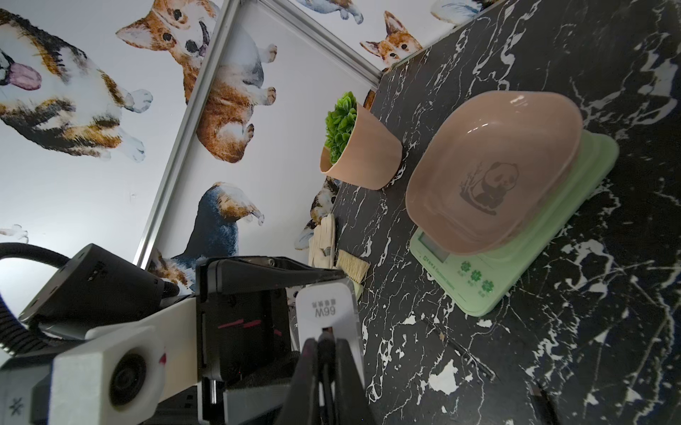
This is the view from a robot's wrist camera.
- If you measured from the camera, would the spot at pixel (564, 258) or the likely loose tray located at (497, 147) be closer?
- the spot at pixel (564, 258)
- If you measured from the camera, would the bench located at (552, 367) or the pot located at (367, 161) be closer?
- the bench
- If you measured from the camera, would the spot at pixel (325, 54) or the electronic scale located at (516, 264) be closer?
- the electronic scale located at (516, 264)
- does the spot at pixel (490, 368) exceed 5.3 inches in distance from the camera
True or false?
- true
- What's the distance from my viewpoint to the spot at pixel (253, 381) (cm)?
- 14.5 centimetres
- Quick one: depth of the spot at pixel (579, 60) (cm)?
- 24.4 centimetres
